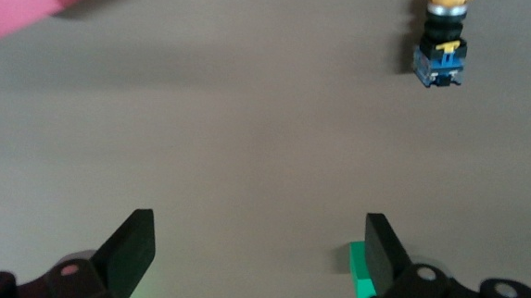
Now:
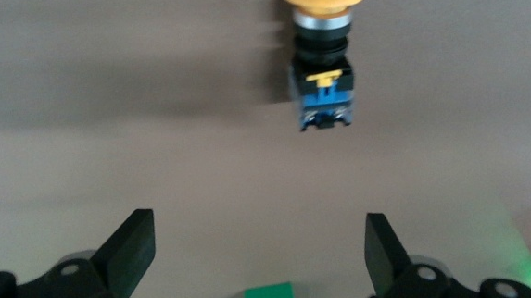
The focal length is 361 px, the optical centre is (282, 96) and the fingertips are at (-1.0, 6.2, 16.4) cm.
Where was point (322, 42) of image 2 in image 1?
[447, 24]
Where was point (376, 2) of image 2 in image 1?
[481, 1]
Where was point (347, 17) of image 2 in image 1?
[465, 8]
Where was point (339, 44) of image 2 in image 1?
[458, 26]
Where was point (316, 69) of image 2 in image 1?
[442, 41]
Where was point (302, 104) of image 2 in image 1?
[428, 68]
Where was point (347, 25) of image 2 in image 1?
[464, 13]
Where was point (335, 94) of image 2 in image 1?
[453, 61]
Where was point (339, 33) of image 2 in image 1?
[459, 18]
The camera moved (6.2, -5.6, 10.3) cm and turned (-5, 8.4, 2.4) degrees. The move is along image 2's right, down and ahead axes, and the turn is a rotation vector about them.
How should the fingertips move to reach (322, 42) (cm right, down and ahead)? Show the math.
Same point in image 1: (447, 24)
Lens distortion: small
Without the rotation = (447, 24) rotated by (5, -8.4, -2.4) degrees = (386, -10)
Shift in x = 386 − 322 = 64 px
Pixels from centre = 386 − 282 = 104 px
Depth = (focal length × move right − pixels from centre × move ahead) / shift = (361 × 6.2 − 104 × 10.3) / 64 = (2238.2 − 1071.2) / 64 = 1167 / 64 = 18.2 cm
Right of the camera = (x − centre x) × depth / focal length = (322 − 282) × 18.2 / 361 = 2.0 cm
Down from the camera = (y − centre y) × depth / focal length = (42 − 96) × 18.2 / 361 = -2.7 cm
From the fingertips = (right, down, depth) − fingertips = (2.0, -2.7, 18.2) − (-1.0, 6.2, 16.4) = (3.0, -8.9, 1.8) cm
Between the fingers? no
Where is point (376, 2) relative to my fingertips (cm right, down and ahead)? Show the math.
Same point in image 1: (481, 1)
Lens distortion: too large to triangulate
Depth by eye ≈ 19.9 cm
Right of the camera = (x − centre x) × depth / focal length = (376 − 282) × 19.9 / 361 = 5.2 cm
Down from the camera = (y − centre y) × depth / focal length = (2 − 96) × 19.9 / 361 = -5.2 cm
From the fingertips = (right, down, depth) − fingertips = (5.2, -5.2, 19.9) − (-1.0, 6.2, 16.4) = (6.2, -11.4, 3.5) cm
Between the fingers? no
